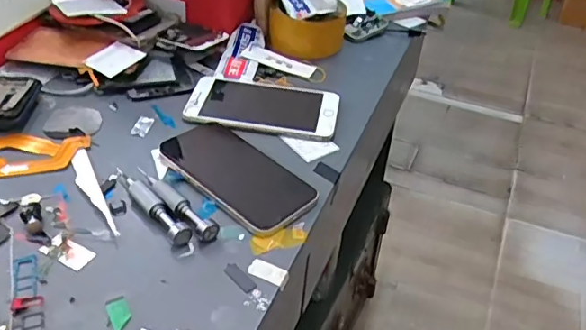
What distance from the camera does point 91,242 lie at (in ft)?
1.359

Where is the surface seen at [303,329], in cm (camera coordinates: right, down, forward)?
(1.7, 25.1, 82.6)

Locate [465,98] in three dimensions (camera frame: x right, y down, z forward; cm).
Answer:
(66.2, -25.3, 206.1)

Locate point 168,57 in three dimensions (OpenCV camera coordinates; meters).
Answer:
(-0.143, -0.124, 0.622)

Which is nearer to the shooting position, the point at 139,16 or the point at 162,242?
the point at 162,242

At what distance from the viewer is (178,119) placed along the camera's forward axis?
55.2cm

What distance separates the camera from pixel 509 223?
4.800 feet

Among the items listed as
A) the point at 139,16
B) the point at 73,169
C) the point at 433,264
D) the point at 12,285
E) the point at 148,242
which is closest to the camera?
the point at 12,285

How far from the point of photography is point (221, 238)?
42.7cm

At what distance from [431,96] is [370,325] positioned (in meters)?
1.115

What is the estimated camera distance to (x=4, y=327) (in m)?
0.354

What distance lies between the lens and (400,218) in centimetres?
151.4

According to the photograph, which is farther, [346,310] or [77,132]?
[346,310]

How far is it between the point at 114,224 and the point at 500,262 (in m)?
1.169

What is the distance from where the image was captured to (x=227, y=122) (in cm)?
53.2

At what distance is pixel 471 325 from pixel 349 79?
2.845 ft

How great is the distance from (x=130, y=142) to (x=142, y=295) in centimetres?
18.7

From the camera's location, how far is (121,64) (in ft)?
1.918

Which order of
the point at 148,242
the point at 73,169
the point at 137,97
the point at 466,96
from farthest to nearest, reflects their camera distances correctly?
the point at 466,96 → the point at 137,97 → the point at 73,169 → the point at 148,242

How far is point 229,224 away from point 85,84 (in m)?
0.268

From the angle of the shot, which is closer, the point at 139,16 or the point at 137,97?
the point at 137,97

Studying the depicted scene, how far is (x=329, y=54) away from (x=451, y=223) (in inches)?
37.35

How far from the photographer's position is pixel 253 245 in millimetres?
423
